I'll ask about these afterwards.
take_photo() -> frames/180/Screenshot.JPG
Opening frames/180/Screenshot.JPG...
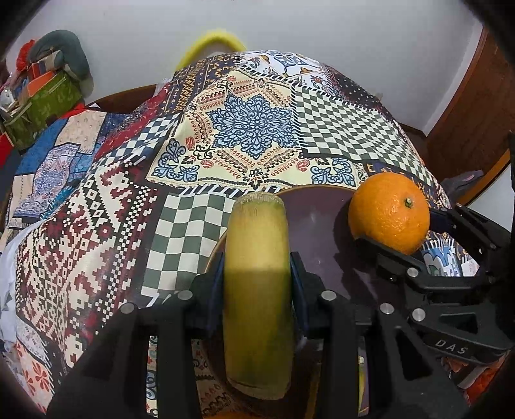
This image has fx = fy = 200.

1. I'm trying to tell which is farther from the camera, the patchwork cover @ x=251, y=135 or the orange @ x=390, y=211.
patchwork cover
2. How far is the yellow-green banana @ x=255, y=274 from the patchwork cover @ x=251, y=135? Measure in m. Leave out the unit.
0.194
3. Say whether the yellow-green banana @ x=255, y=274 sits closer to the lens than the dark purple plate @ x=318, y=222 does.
Yes
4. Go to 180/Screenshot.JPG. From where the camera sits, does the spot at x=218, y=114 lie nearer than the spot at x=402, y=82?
Yes
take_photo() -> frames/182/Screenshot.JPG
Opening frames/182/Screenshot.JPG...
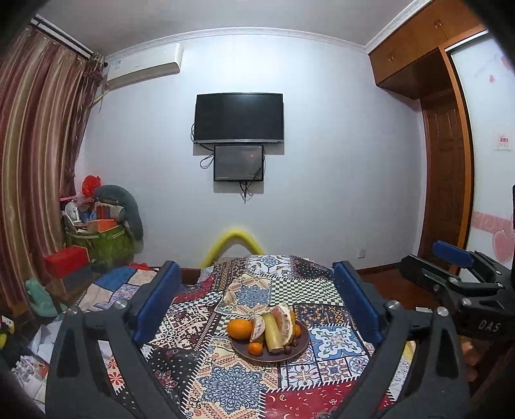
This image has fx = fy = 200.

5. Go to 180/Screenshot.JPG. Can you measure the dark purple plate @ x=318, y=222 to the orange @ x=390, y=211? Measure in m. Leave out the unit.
0.058
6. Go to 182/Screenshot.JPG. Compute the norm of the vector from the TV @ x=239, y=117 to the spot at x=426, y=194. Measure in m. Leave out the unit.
2.139
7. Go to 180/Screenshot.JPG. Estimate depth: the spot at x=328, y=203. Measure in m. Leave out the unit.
0.153
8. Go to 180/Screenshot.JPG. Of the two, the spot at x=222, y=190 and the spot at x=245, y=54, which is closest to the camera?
spot at x=222, y=190
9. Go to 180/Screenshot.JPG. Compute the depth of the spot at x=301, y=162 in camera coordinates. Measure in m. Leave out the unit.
0.213
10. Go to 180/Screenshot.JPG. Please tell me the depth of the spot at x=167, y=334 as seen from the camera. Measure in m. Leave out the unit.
0.053
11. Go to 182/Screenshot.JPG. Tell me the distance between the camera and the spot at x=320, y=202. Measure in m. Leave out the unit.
1.679
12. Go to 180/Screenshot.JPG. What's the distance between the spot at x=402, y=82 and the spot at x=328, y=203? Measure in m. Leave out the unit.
1.775
